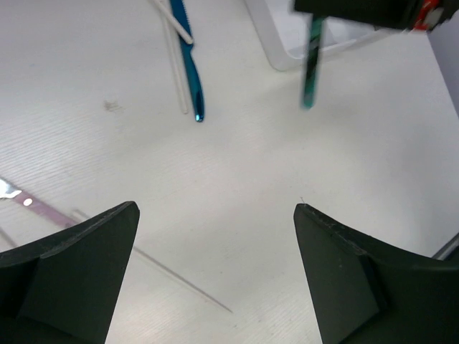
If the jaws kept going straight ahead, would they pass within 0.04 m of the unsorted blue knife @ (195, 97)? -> no
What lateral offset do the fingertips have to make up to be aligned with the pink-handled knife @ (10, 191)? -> Around 0.217 m left.
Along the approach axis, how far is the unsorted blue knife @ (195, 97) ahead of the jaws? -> 0.228 m or so.
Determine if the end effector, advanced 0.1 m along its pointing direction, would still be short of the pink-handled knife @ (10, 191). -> no
